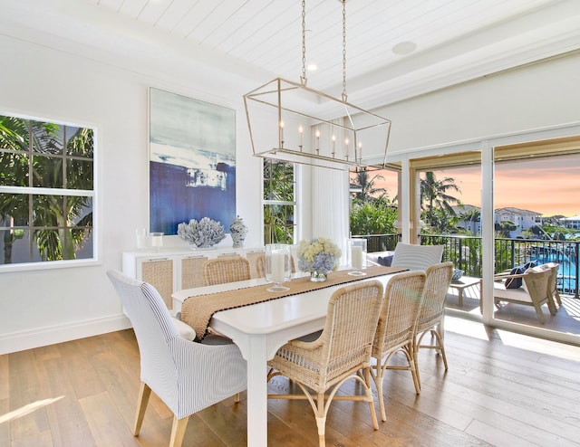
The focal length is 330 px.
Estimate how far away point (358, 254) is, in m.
2.961
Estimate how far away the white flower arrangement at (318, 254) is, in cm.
249.0
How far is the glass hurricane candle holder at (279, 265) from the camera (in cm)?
228.1
